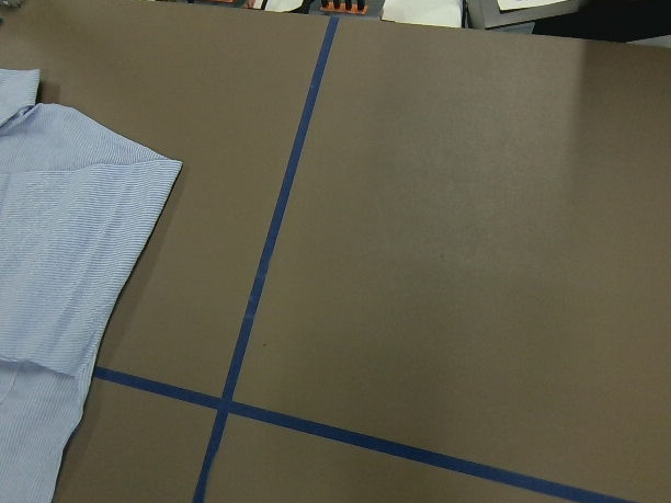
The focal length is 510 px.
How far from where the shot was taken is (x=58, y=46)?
572 mm

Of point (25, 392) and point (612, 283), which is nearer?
point (612, 283)

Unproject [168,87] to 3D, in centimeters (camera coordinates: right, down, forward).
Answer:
(-17.7, -17.4, 53.5)

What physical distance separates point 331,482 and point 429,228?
22.8cm

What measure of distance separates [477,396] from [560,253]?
0.458 ft

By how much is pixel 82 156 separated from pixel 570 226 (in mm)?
479

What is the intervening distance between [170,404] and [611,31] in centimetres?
59.3

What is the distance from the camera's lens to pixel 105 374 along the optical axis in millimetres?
457

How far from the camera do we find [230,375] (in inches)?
17.33

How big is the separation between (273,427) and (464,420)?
15.6 centimetres

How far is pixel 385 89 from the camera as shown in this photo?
49.7 centimetres

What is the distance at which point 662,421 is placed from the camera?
1.259ft

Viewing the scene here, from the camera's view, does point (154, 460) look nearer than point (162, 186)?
Yes

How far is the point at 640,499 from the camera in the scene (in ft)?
1.220

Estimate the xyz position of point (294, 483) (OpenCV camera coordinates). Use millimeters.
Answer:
(-33, 187, 408)

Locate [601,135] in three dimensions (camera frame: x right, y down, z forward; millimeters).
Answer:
(238, -104, 453)

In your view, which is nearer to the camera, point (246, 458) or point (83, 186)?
point (246, 458)

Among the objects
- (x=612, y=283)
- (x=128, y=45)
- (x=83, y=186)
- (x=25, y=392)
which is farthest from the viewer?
(x=128, y=45)

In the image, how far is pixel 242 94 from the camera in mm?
519

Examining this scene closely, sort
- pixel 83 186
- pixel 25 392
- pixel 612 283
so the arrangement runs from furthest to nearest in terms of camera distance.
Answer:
pixel 83 186, pixel 25 392, pixel 612 283

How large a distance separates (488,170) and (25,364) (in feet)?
1.512

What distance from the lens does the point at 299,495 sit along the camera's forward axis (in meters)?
0.405

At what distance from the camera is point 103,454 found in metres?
0.437
